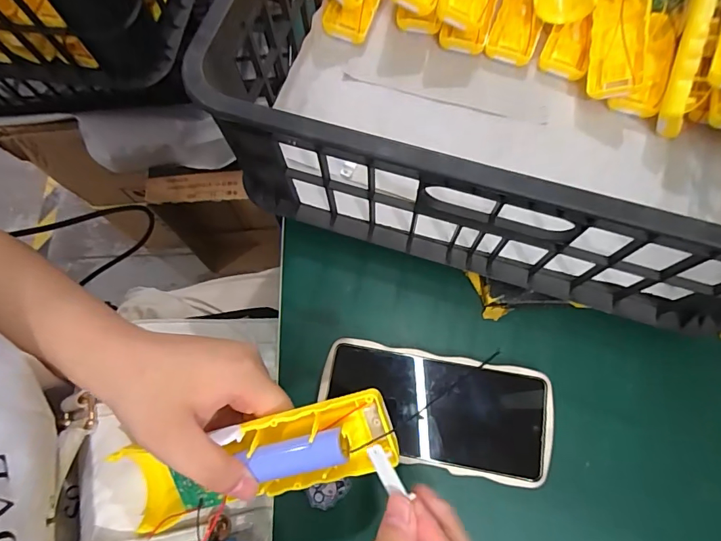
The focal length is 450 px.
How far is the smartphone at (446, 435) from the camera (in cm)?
33.4
